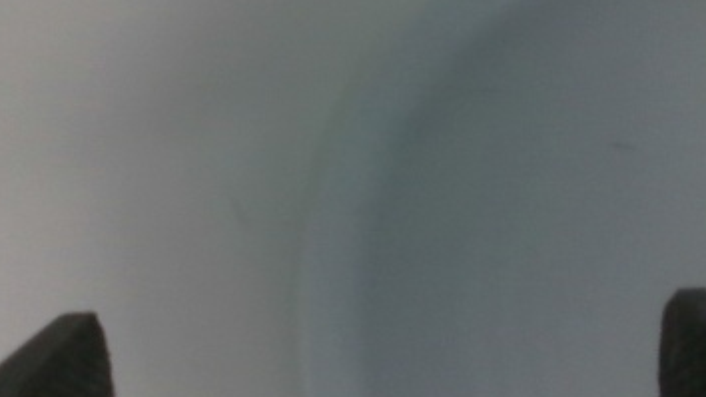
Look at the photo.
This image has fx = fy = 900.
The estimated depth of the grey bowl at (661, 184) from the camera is 20.6 cm.
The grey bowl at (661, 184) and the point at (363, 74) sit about 7.3 cm from each other.
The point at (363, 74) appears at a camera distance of 20.0 cm.
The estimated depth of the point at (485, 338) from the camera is 19.3 cm.
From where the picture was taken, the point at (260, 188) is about 19.2 cm away.
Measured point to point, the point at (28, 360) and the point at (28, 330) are 8.4 cm apart.
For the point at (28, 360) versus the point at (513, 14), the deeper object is the point at (513, 14).
